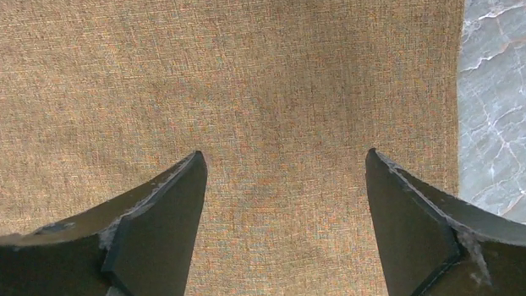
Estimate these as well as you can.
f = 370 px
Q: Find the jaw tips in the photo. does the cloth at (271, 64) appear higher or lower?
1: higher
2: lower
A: 1: higher
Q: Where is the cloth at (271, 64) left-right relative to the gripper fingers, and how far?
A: Left: 0.8 centimeters.
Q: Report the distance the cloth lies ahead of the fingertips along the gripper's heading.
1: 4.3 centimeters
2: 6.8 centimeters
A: 2: 6.8 centimeters
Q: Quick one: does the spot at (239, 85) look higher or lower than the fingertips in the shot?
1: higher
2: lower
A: 1: higher
